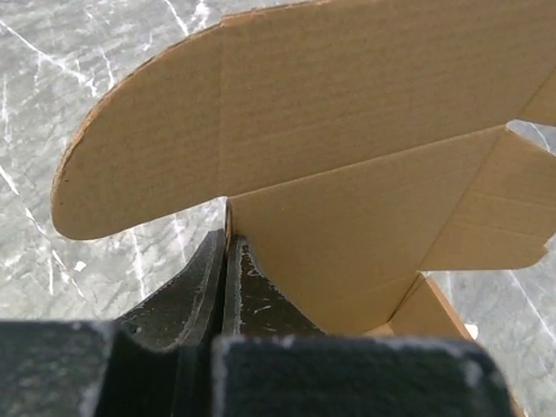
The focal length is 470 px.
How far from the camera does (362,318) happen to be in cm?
25.2

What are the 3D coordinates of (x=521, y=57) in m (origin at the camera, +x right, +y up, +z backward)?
(0.063, 0.039, -0.122)

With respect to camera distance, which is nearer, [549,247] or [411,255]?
[411,255]

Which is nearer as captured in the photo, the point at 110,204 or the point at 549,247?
the point at 110,204

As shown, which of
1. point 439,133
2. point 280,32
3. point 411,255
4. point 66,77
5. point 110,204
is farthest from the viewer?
point 66,77

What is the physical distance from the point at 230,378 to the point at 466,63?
0.11 metres

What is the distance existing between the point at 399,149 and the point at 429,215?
51mm

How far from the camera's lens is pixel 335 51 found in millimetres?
99

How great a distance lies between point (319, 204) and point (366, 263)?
6.0 cm

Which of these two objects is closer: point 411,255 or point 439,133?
point 439,133

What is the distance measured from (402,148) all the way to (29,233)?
0.26m

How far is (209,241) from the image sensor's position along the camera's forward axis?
0.438ft

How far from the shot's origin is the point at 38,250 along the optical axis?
290 millimetres

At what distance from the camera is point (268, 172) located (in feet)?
0.41

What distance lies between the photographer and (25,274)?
0.28 meters

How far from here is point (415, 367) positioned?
0.03 meters

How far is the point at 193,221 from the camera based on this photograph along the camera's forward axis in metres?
0.31

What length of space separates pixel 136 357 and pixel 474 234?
0.590 feet

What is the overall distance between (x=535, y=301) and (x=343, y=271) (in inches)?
7.06

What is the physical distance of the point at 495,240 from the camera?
0.20 metres

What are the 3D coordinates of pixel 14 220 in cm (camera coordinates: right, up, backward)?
(-17.5, -0.8, -30.0)

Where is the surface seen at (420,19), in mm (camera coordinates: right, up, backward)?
(30, 40, -100)

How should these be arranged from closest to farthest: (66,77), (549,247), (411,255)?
(411,255) → (549,247) → (66,77)
